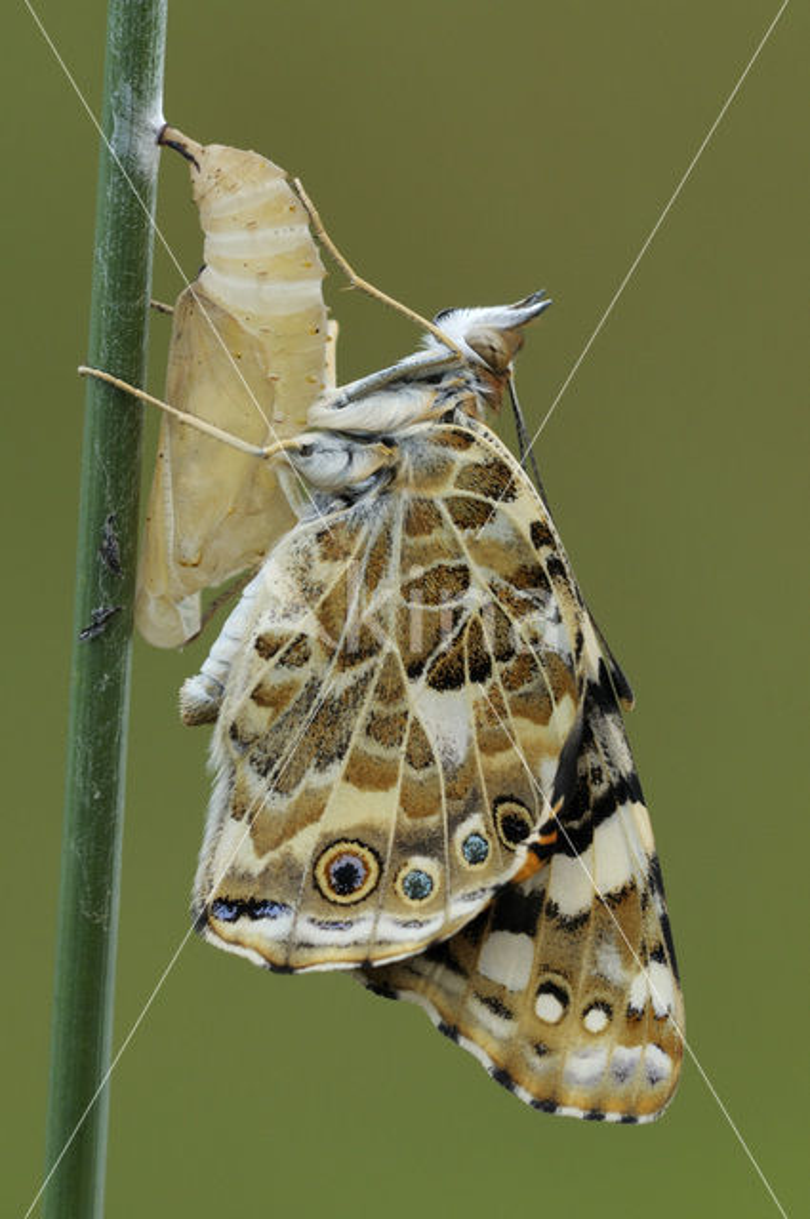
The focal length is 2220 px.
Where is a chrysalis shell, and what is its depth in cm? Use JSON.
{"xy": [231, 385], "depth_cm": 9.3}
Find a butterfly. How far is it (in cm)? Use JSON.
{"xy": [439, 745], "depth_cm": 9.3}
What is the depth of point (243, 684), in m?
0.090
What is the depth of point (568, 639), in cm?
9.4
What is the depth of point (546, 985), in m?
0.094
